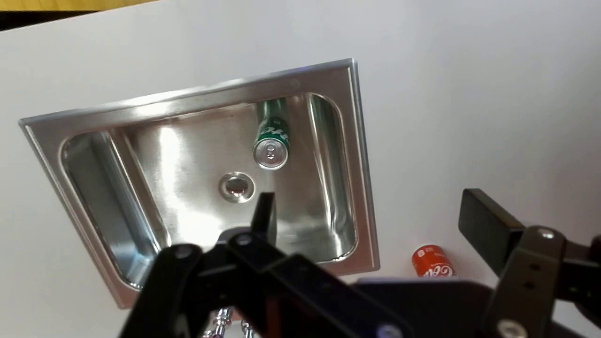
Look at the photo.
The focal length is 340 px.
farther from viewpoint the spot at (107, 280) vs the spot at (260, 209) = The spot at (107, 280)
farther from viewpoint the can near (270, 152) vs the spot at (44, 309) = The spot at (44, 309)
the sink near (360, 188) distance from lens = 53.7 cm
